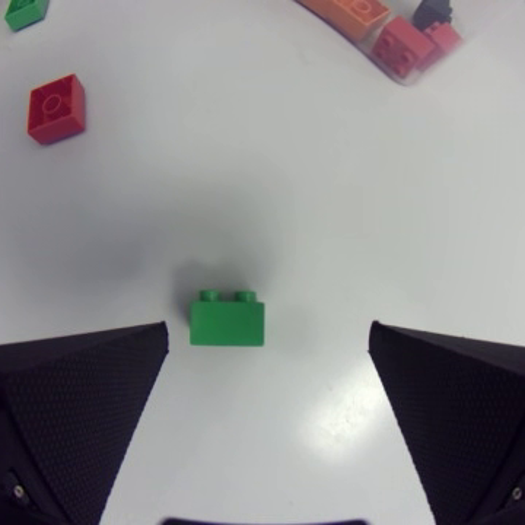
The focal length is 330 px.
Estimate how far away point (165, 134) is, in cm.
17.4
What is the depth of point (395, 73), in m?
0.191
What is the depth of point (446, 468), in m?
0.056
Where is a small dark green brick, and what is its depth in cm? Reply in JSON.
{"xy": [225, 317], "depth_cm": 13.6}
